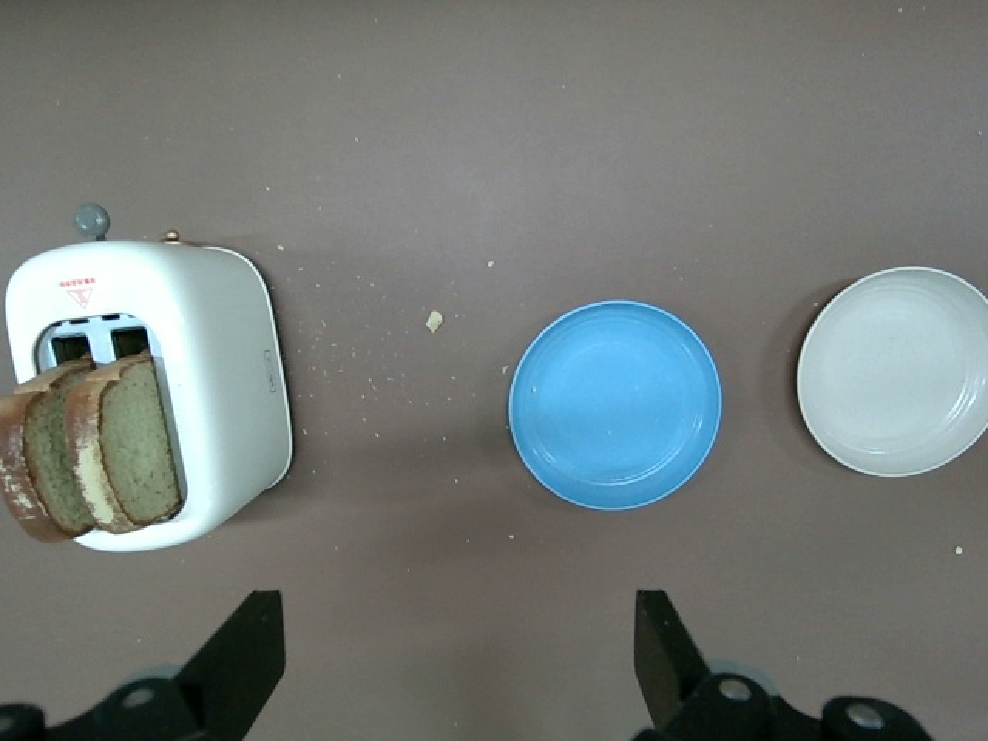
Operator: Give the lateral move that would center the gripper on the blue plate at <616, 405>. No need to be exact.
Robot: 0.12 meters to the right.
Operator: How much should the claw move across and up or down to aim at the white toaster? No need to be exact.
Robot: 0.20 meters to the left; 0.03 meters up.
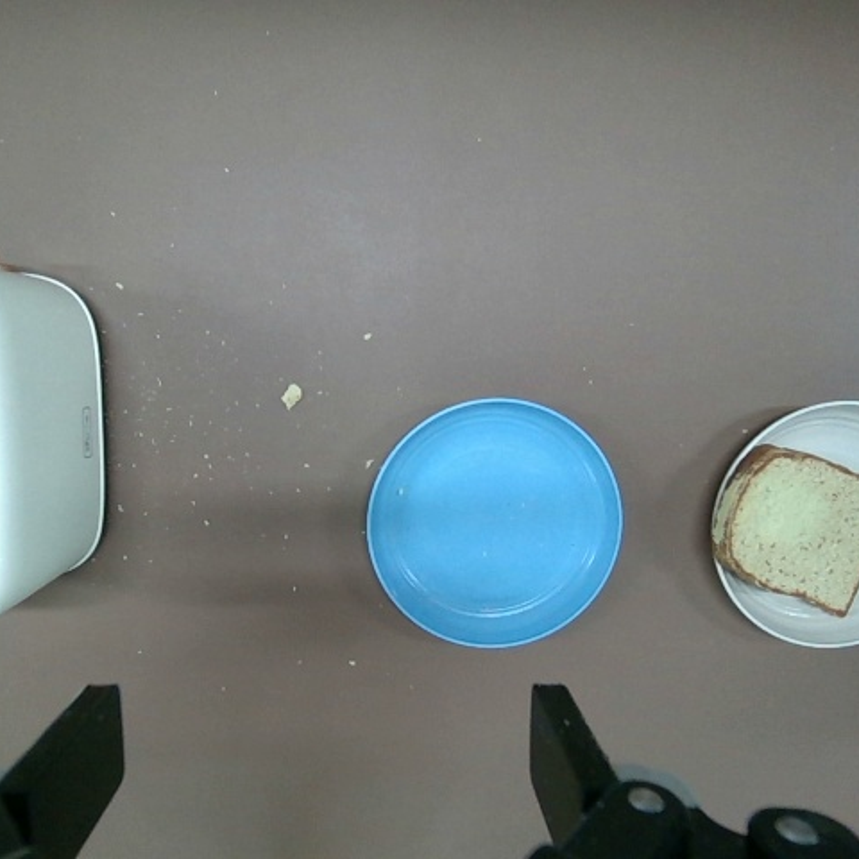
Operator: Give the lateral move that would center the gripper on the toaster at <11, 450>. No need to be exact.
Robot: 0.20 meters to the left.
